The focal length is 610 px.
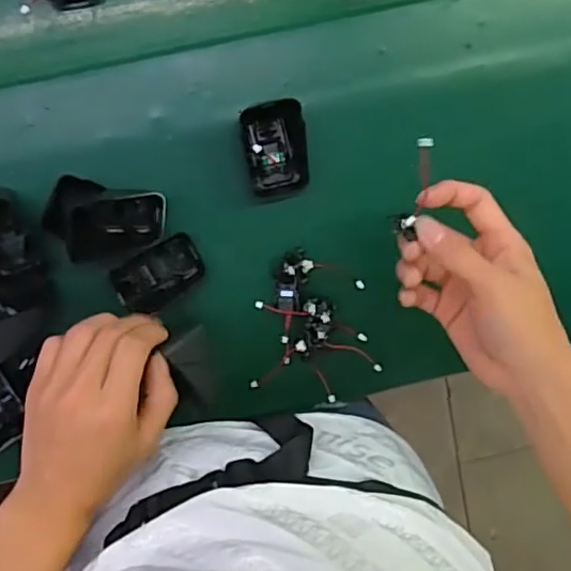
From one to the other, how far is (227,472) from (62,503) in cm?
10.0

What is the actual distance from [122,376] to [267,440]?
135 mm

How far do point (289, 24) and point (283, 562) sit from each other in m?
0.35

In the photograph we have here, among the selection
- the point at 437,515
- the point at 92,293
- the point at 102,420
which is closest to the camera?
the point at 102,420

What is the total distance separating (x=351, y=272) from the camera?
49.9 centimetres

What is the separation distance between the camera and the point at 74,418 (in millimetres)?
335

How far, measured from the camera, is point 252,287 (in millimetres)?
478

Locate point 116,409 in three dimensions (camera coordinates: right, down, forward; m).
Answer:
(-0.097, 0.071, 0.344)

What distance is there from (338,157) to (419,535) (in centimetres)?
27.3

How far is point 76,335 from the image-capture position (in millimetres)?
369

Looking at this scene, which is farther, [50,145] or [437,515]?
[50,145]

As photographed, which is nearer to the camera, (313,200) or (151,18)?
(151,18)

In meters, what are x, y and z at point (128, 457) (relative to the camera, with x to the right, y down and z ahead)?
(-0.093, 0.101, 0.357)

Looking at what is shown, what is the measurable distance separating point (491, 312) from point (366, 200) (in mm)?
157

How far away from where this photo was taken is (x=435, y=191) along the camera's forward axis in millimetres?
394

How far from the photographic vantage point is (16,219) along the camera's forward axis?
0.43 meters

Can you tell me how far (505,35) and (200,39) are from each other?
22.6 centimetres

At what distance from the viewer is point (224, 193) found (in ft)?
1.52

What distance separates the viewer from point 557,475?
1.221 ft

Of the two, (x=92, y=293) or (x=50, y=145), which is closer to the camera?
(x=50, y=145)

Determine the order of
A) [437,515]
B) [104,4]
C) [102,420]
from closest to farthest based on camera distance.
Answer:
[102,420] → [437,515] → [104,4]

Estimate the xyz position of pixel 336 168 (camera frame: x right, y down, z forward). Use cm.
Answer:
(3.9, -9.2, 48.0)

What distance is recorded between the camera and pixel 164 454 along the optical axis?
0.42 m
